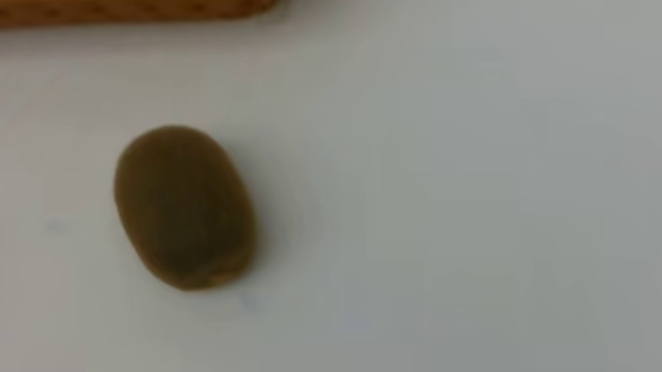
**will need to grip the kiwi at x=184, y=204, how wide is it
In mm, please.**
Roughly 53 mm.

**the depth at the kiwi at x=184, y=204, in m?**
0.344 m, roughly.

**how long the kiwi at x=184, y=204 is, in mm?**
I make the kiwi at x=184, y=204 about 76 mm.

